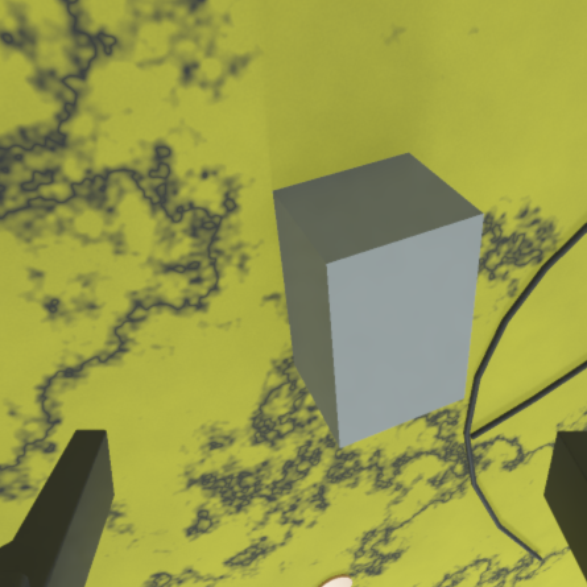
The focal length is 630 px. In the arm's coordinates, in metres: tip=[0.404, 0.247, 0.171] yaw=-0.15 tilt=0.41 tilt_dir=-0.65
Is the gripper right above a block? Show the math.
Block: at (379, 292)
Going straight down, the gripper lands at: (210, 231)
Offset right in the picture ≈ 0.036 m
Offset up in the picture ≈ -0.003 m
Picture right, in the arm's axes = (cos(yaw), sin(yaw)) = (cos(-0.15), sin(-0.15)) = (0.989, -0.149)
Picture up, in the arm's axes = (-sin(yaw), cos(yaw)) = (0.149, 0.989)
Move = offset right × picture right + offset up × picture up = 0.036 × (0.989, -0.149) + (-0.003) × (0.149, 0.989) = (0.035, -0.008) m
Goal = tip + move = (0.404, 0.247) + (0.035, -0.008) = (0.439, 0.239) m
Length of the move = √(0.035² + (-0.008)²) = 0.036 m
Lined up (within 0.02 m)? 0.036 ≥ 0.02, so no
